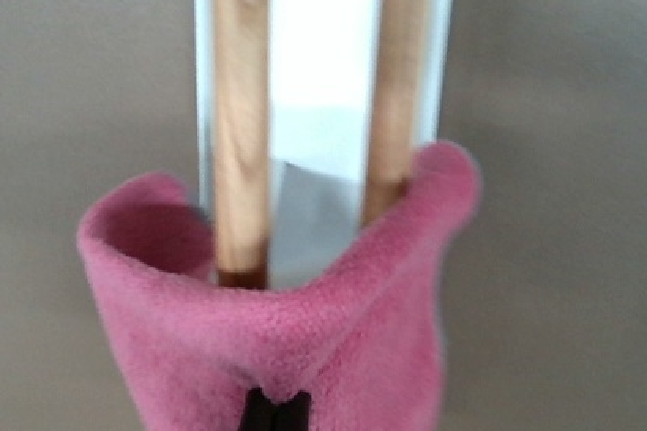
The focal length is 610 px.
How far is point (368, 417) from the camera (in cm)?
17.3
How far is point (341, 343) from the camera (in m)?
0.160
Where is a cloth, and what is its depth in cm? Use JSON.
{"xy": [351, 338], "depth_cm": 16.1}
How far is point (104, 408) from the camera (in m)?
0.346
